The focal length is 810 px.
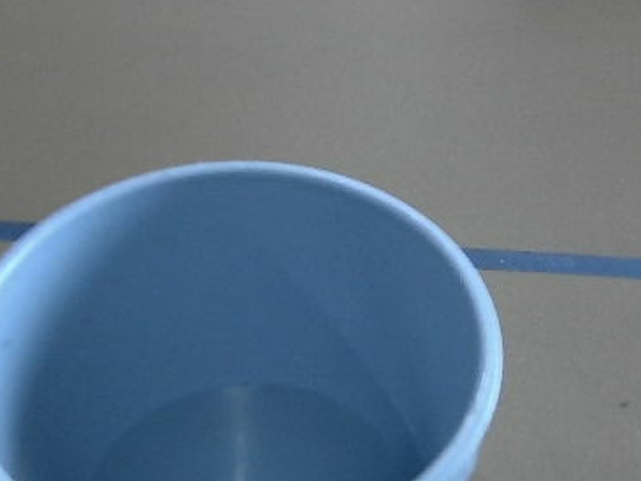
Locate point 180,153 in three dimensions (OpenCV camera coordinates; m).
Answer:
(-0.057, -0.035, 0.332)

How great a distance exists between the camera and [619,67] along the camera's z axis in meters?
0.387

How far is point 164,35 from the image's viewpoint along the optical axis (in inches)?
15.90

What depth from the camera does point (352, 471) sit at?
0.602ft

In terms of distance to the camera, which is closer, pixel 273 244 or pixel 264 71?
pixel 273 244

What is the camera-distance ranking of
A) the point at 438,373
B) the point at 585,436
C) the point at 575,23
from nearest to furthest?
the point at 438,373
the point at 585,436
the point at 575,23

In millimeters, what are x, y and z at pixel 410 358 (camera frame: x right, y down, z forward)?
(17, 23, 153)

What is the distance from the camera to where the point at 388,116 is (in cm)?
35.3

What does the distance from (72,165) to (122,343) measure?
0.185m

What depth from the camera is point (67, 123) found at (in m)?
0.347

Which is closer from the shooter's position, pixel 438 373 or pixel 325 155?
pixel 438 373

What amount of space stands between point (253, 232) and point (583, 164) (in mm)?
214

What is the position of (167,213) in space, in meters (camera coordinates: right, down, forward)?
(-0.028, -0.005, 0.148)

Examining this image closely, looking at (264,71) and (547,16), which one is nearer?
(264,71)

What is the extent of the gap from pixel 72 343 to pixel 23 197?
179 mm

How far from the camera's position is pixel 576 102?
0.363 meters

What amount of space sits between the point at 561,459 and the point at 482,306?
119 mm

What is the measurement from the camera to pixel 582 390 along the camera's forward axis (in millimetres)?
243

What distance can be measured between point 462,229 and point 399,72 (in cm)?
11.2

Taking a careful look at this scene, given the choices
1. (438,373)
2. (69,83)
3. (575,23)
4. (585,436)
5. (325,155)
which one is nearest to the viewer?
(438,373)

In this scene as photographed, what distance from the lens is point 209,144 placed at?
33.6 centimetres

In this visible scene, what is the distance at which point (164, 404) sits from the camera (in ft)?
0.571

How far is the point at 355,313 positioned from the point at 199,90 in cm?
23.2
